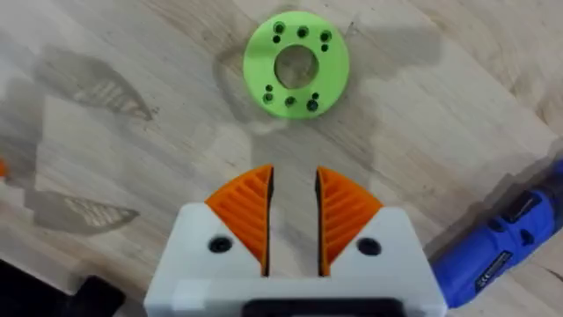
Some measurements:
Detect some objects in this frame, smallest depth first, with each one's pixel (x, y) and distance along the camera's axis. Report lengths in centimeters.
1. black plastic part: [368, 246]; 10.8 cm
2. black plastic part: [221, 244]; 10.9 cm
3. green ring: [281, 31]; 26.3 cm
4. black plastic part: [527, 201]; 30.2 cm
5. black plastic part: [527, 239]; 30.2 cm
6. blue power tool: [508, 238]; 30.3 cm
7. black plastic part: [493, 224]; 31.3 cm

